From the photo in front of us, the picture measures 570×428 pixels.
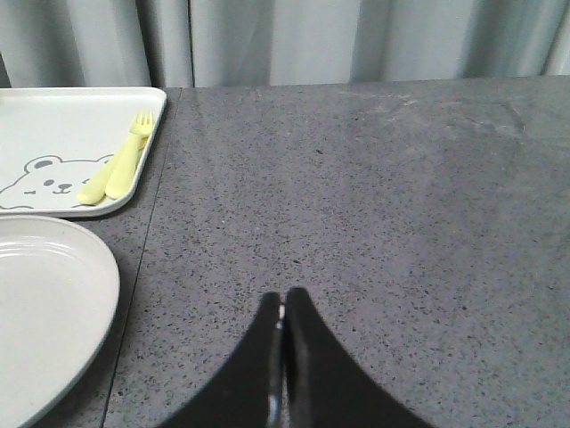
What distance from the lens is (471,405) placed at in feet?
0.858

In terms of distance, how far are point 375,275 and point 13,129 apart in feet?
1.469

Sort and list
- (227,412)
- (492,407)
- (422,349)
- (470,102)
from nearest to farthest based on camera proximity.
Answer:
(227,412), (492,407), (422,349), (470,102)

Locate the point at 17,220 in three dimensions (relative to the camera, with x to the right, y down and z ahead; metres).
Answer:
(-0.212, 0.014, 0.354)

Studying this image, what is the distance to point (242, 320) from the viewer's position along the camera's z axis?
0.309 metres

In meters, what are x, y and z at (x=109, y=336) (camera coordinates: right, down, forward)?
(-0.116, 0.090, 0.298)

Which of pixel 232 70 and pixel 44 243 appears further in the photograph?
pixel 232 70

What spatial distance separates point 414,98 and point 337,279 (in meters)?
0.366

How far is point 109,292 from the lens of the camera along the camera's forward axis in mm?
302

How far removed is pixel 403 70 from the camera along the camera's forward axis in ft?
2.220

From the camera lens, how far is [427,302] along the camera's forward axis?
1.059 ft

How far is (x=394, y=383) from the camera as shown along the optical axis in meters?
0.272

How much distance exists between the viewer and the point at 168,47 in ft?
1.980

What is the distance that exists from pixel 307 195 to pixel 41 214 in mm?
240

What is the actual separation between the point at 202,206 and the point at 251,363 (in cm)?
34.2

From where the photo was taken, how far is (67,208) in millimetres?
396

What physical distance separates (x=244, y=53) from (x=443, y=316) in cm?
46.7

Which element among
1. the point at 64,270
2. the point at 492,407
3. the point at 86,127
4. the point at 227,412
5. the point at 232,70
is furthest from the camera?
the point at 232,70

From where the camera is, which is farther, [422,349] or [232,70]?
[232,70]

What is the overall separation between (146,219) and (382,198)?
22.2cm

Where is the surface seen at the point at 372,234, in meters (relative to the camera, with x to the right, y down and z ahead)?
(0.079, 0.027, 0.382)

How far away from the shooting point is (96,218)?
0.397m

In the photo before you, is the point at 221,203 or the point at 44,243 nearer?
the point at 44,243
